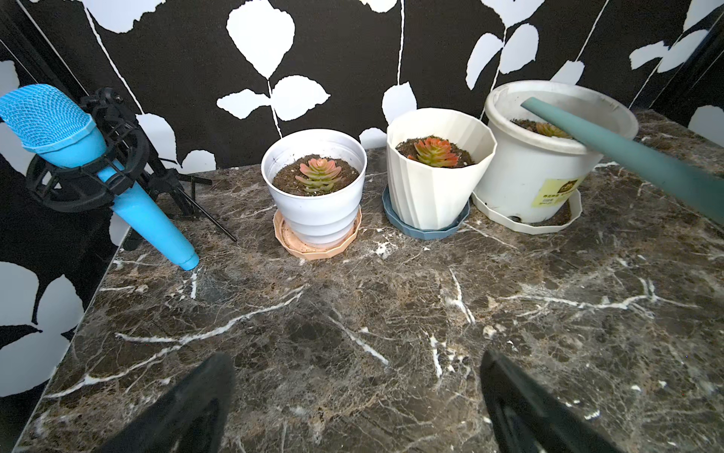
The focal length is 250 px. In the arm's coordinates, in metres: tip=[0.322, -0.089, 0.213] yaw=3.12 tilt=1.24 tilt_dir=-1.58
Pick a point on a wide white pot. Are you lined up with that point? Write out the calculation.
Wide white pot: at (431, 192)
Spot straight below the gripper: (364, 435)
Error right in the picture ≈ 0.089 m
Error up in the picture ≈ 0.210 m
Picture right, in the arm's axes = (cos(yaw), sin(yaw)) = (cos(3.12), sin(3.12)) = (-1.000, 0.022)
Picture up, in the arm's axes = (-sin(yaw), cos(yaw)) = (-0.022, -1.000)
Move = error right × picture right + error up × picture up = 0.089 × (-1.000, 0.022) + 0.210 × (-0.022, -1.000) = (-0.094, -0.208) m
New position = tip + move = (0.322, -0.089) + (-0.094, -0.208) = (0.228, -0.297) m
Distance to move = √((-0.094)² + (-0.208)²) = 0.228 m
Lined up (within 0.02 m)? 0.228 ≥ 0.02, so no
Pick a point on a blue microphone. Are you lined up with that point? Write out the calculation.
Blue microphone: at (56, 129)
Spot straight below the gripper: (364, 435)
Error right in the picture ≈ -0.236 m
Error up in the picture ≈ 0.158 m
Picture right, in the arm's axes = (cos(yaw), sin(yaw)) = (cos(3.12), sin(3.12)) = (-1.000, 0.022)
Picture up, in the arm's axes = (-sin(yaw), cos(yaw)) = (-0.022, -1.000)
Move = error right × picture right + error up × picture up = -0.236 × (-1.000, 0.022) + 0.158 × (-0.022, -1.000) = (0.233, -0.163) m
New position = tip + move = (0.322, -0.089) + (0.233, -0.163) = (0.555, -0.252) m
Distance to move = √(0.233² + (-0.163)²) = 0.284 m
Lined up (within 0.02 m)? 0.284 ≥ 0.02, so no
